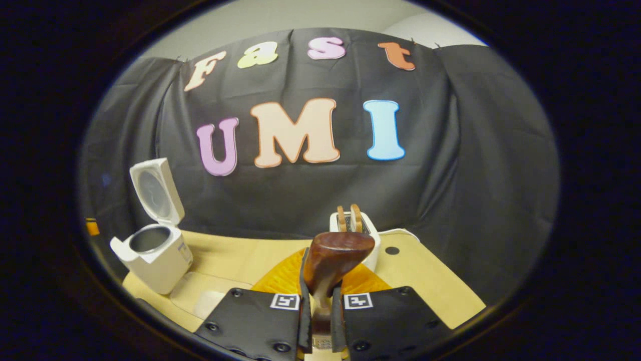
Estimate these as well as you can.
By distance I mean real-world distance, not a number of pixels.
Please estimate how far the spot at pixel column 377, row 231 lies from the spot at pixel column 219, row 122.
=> approx. 37.5 in
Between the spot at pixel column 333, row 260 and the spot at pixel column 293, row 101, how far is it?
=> approx. 28.2 in
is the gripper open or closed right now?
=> it's closed around a dark brown, wooden-looking object.
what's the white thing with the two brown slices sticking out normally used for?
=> it's normally used for toasting bread.
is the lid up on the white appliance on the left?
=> yes, its lid is flipped up.
